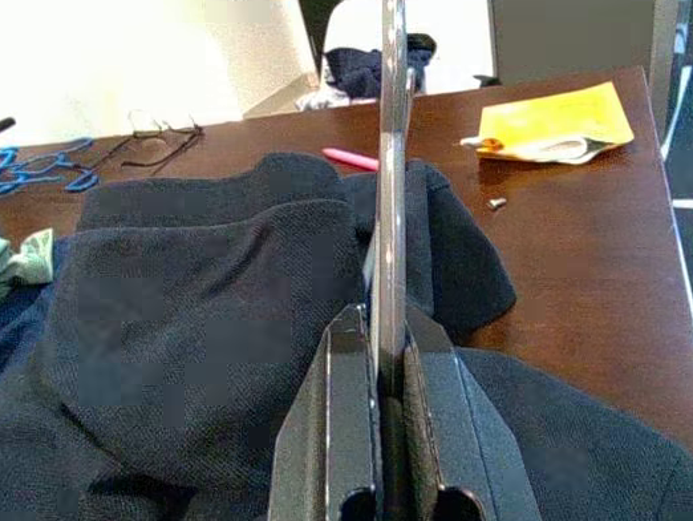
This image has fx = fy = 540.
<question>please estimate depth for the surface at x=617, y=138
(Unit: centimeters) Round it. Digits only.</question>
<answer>39</answer>
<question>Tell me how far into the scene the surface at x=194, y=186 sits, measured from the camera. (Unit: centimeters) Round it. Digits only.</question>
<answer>18</answer>
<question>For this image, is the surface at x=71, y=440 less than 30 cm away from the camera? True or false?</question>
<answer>True.</answer>
